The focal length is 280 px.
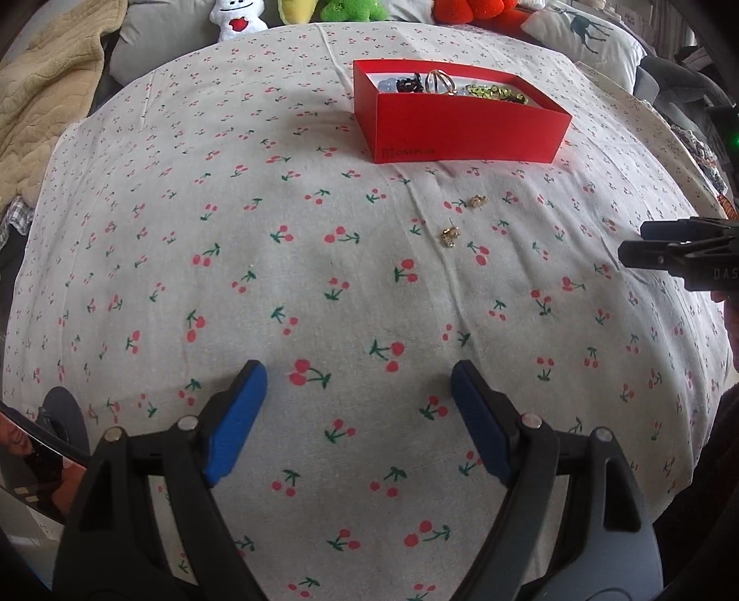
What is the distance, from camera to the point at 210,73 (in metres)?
0.286

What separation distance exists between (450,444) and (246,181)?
0.192m

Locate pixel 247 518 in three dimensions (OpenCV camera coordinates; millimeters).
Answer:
(-45, 94, 83)

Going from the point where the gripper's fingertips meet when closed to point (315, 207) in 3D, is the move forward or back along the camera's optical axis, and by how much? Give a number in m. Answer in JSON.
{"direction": "forward", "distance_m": 0.031}

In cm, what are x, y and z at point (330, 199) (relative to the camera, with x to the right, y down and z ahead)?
(-1.6, -5.5, 16.4)

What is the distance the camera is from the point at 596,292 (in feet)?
0.430

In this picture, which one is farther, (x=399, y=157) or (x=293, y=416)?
(x=399, y=157)

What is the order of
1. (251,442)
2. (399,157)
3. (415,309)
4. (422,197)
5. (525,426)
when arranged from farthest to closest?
(399,157) → (422,197) → (415,309) → (251,442) → (525,426)

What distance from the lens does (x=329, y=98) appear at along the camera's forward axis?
237mm

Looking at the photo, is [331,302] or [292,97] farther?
[292,97]

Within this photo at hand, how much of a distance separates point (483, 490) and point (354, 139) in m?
0.237

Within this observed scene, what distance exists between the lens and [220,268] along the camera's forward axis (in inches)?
5.63

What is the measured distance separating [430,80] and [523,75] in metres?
0.369

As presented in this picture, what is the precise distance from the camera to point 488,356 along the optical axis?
11.7 centimetres

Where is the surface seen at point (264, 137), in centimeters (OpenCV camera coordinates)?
(-7.7, -12.7, 20.2)

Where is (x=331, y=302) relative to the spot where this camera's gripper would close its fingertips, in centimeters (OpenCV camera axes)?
(-1.2, -3.0, 0.4)

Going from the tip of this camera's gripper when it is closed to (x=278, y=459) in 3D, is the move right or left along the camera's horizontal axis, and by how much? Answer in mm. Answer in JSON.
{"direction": "left", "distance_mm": 31}

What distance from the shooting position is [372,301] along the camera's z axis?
0.134 metres

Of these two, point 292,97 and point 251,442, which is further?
point 292,97

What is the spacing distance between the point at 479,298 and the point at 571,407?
0.245 feet

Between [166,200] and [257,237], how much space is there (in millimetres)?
99

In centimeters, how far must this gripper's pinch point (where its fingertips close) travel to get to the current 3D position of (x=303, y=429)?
4.0

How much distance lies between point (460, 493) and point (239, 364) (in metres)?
0.110

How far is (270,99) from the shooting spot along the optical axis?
0.243 m

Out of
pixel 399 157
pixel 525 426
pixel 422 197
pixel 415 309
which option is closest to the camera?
pixel 525 426

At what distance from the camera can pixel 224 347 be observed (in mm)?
122

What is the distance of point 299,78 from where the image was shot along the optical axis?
265mm
